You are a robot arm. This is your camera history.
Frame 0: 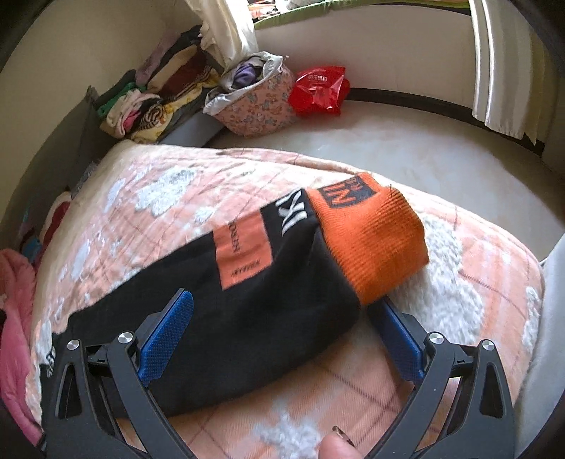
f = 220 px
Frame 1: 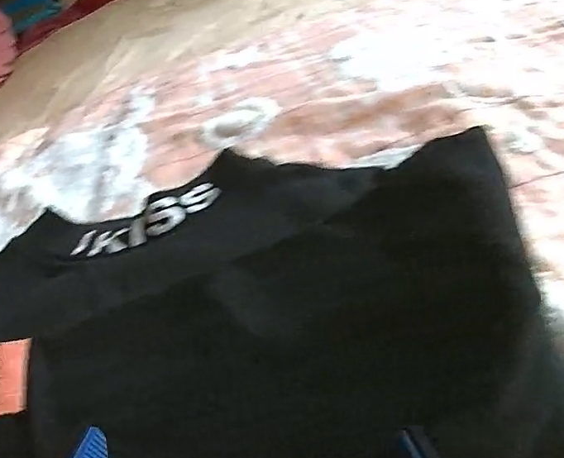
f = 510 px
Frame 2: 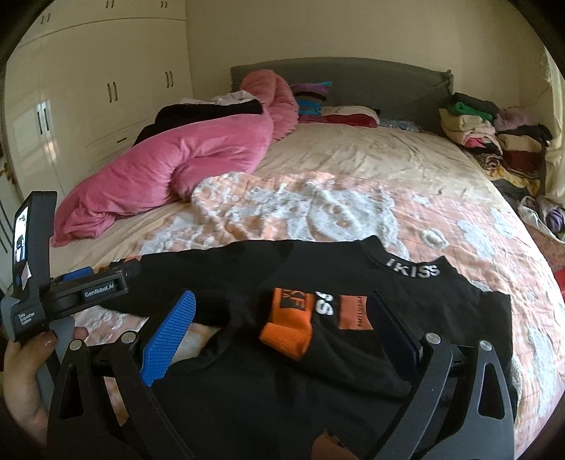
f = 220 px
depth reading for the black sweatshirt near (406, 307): 0.23 m
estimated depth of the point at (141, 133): 0.61 m
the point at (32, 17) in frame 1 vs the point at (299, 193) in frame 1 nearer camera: the point at (299, 193) in frame 1
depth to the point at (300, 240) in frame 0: 0.10 m
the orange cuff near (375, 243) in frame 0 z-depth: 0.08 m
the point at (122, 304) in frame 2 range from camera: 0.25 m
